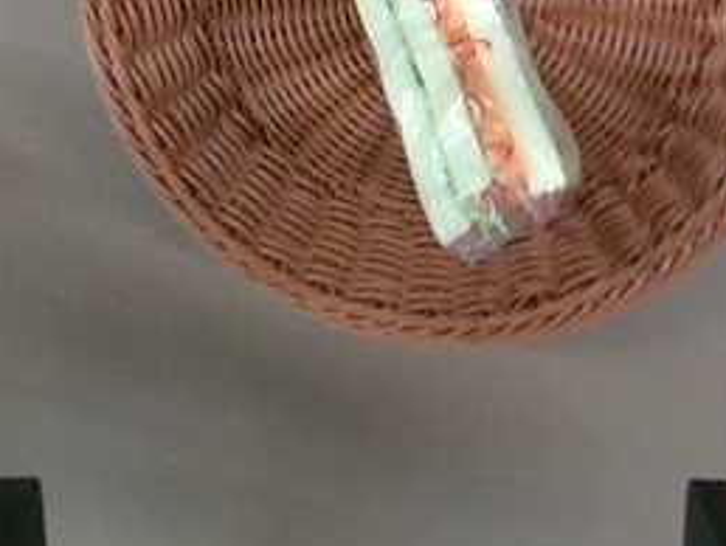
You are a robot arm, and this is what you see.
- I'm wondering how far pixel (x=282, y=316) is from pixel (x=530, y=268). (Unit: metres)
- 0.132 m.
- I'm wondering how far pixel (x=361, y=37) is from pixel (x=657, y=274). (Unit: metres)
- 0.161 m.
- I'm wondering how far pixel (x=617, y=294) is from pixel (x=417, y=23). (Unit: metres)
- 0.144 m.
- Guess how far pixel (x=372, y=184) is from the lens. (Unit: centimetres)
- 50.0 cm.
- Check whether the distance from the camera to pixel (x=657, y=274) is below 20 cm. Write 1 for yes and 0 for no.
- 0
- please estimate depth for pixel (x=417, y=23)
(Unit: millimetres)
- 402 mm.
